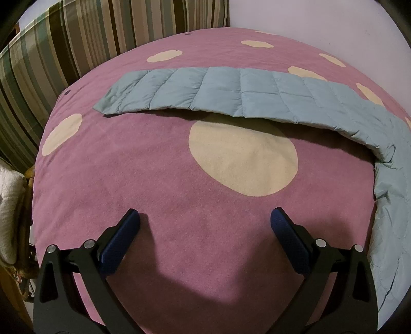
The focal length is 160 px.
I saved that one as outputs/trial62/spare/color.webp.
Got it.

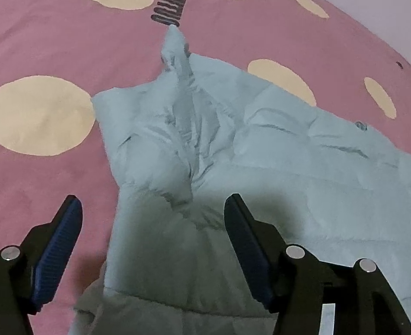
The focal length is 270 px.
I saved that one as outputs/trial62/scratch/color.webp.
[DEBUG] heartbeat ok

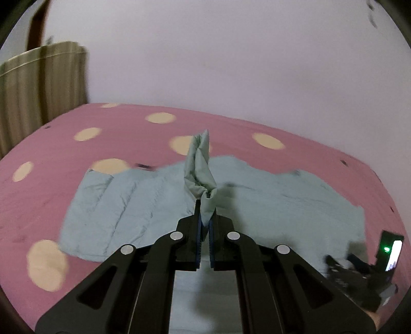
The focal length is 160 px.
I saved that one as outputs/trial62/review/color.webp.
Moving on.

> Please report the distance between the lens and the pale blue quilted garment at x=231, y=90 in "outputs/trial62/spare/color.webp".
The depth is 17.8 centimeters.
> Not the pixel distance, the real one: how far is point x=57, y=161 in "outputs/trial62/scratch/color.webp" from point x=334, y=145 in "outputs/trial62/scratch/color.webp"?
Around 27.8 centimeters.
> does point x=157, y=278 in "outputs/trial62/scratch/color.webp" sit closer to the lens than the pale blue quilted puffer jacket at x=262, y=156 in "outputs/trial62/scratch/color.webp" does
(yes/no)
yes
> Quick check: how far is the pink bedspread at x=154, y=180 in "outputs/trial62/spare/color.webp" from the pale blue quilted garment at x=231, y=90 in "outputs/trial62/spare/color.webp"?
~14.0 centimeters
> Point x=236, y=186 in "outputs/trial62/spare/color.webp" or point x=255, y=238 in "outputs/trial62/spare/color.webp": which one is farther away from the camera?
Looks like point x=236, y=186 in "outputs/trial62/spare/color.webp".
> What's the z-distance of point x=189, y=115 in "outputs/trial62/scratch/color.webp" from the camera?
Its depth is about 20.9 centimeters.
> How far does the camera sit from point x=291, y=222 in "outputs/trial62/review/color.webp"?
Around 24.7 centimeters.
